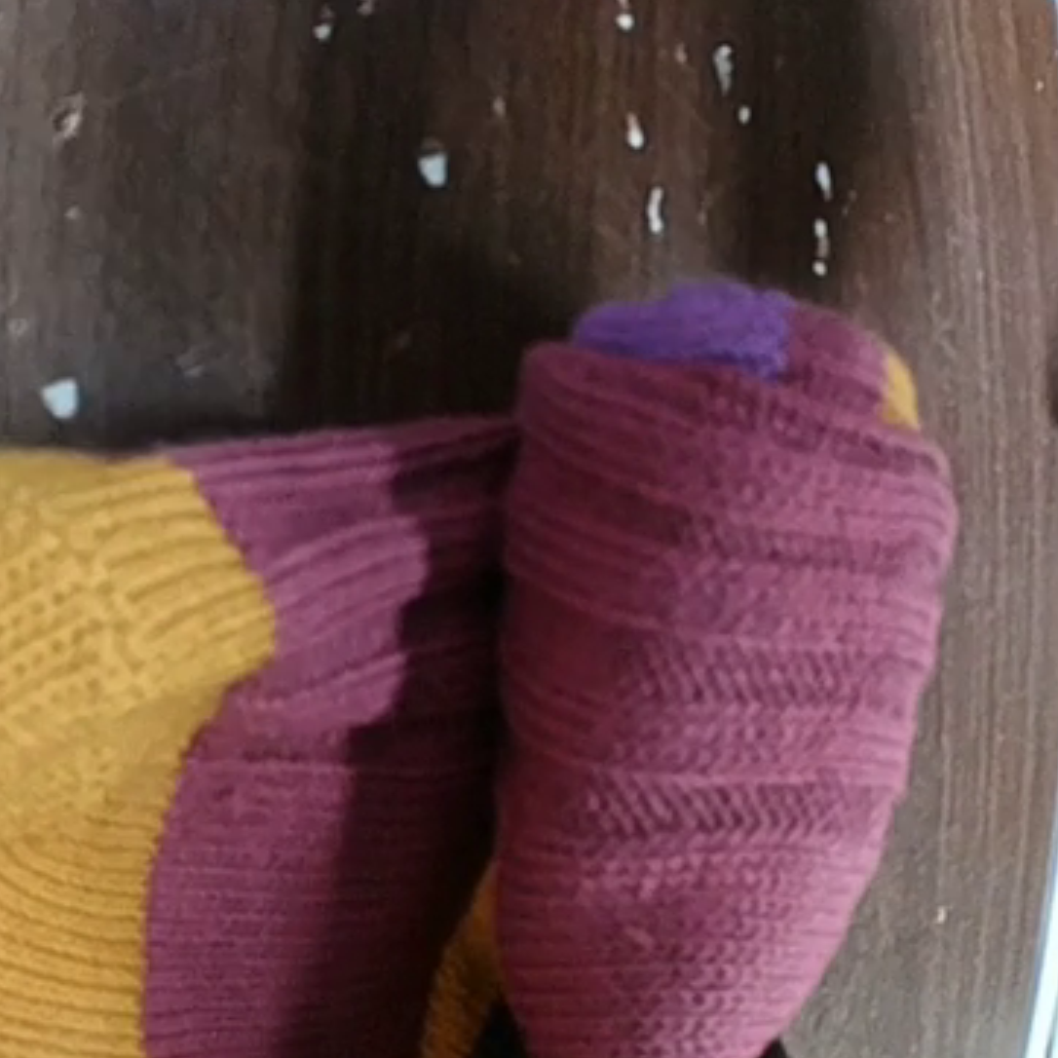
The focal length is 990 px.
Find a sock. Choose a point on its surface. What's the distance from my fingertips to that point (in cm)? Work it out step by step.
Where the fingertips would meet: pixel (627, 1022), depth: about 9.3 cm
Sock: pixel (729, 524), depth: about 6.8 cm
Forward = object depth - fingertip depth = 6.8 - 9.3 = -2.5 cm
Right of the fingertips: about 0.7 cm
Down from the fingertips: about -5.2 cm
Total distance = sqrt(forward^2 + right^2 + down^2) = sqrt((-2.5)^2 + 0.7^2 + (-5.2)^2) = 5.8 cm
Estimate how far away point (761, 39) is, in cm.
12.3
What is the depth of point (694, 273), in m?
0.115
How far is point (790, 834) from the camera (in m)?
0.069
